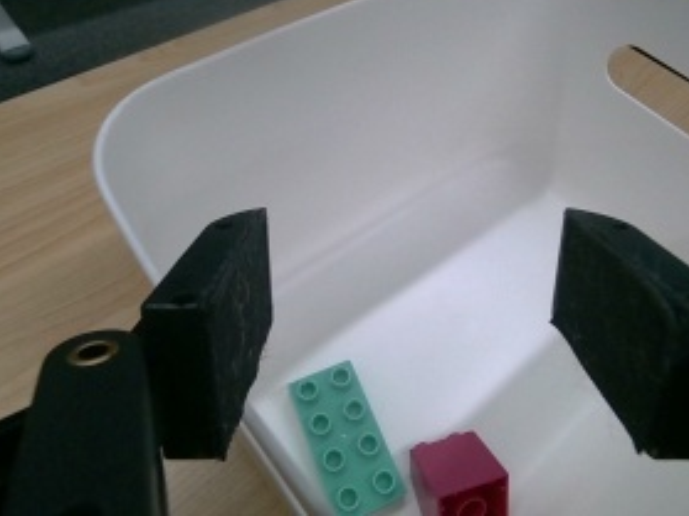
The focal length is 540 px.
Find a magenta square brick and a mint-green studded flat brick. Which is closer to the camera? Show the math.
Magenta square brick: pixel (460, 480), depth ≈ 21.2 cm
Mint-green studded flat brick: pixel (346, 435), depth ≈ 23.5 cm
Compare the depths: 21.2 < 23.5
Answer: magenta square brick
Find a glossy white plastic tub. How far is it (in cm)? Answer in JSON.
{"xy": [433, 134], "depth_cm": 30.3}
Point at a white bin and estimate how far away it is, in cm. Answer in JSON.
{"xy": [211, 109], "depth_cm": 18.3}
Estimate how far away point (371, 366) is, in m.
0.265
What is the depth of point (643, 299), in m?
0.077
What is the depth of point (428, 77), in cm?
26.3
